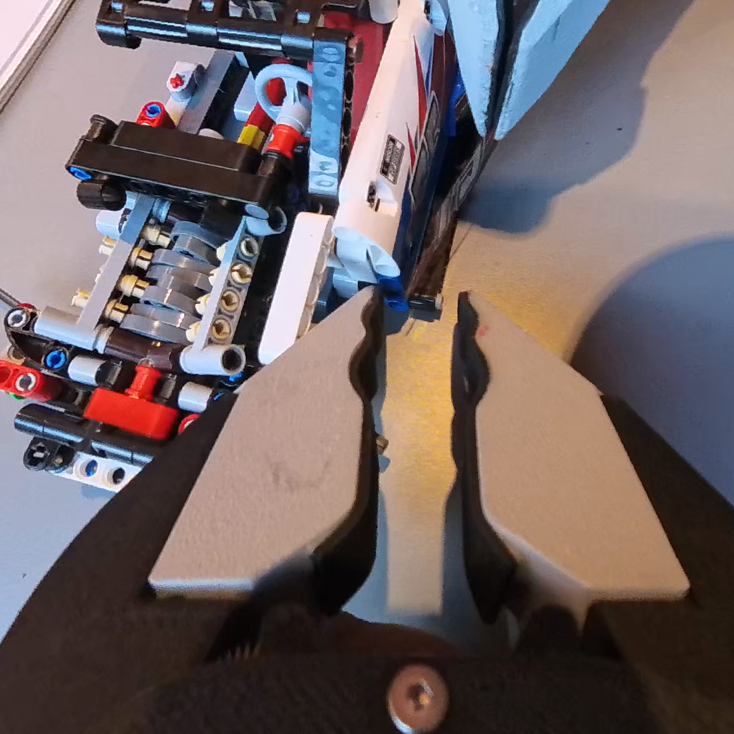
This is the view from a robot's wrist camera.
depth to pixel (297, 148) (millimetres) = 133
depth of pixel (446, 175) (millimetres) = 170
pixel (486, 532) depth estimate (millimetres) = 70
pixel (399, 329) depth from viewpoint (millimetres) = 165
